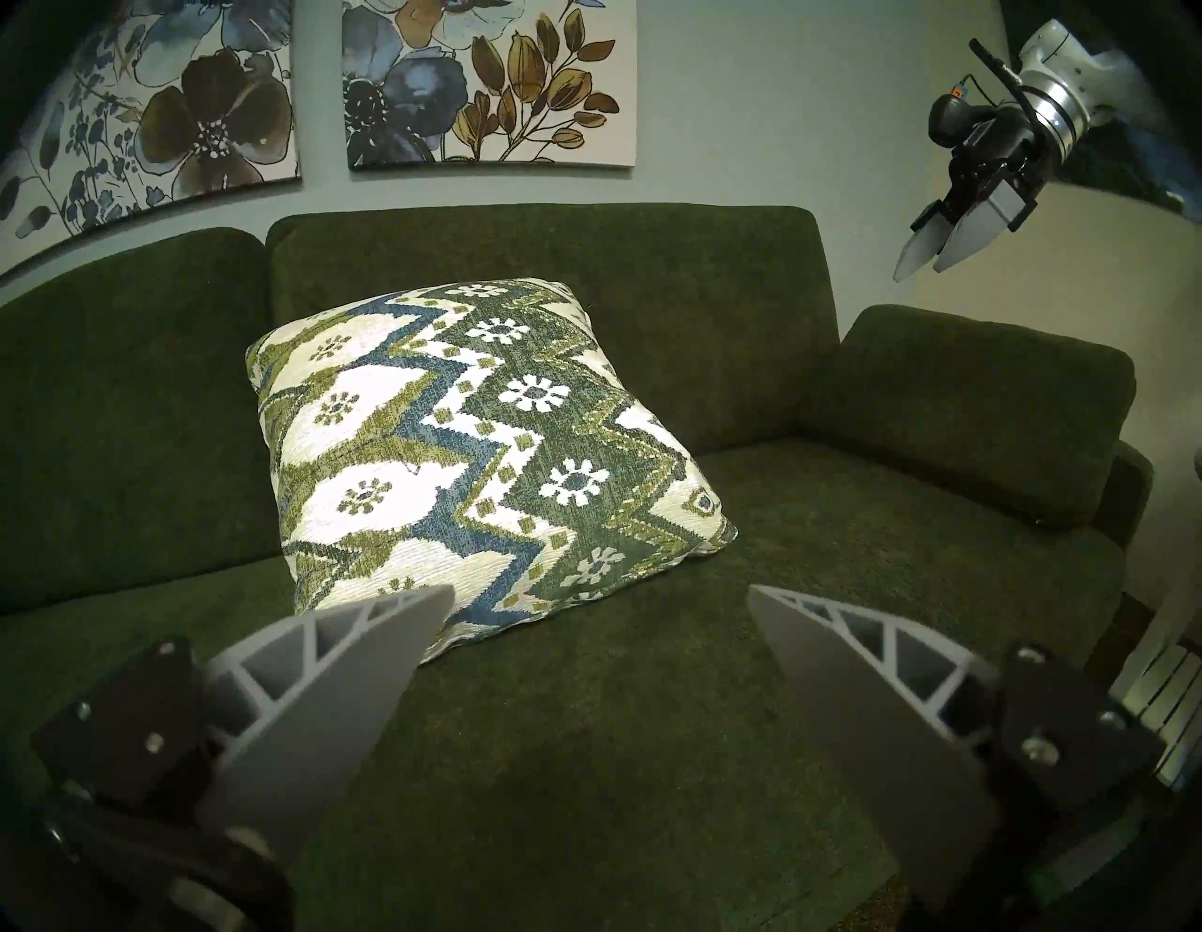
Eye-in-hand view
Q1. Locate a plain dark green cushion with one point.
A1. x=974, y=415

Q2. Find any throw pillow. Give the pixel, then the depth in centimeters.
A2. x=480, y=450, 36 centimeters

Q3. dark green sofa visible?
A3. yes

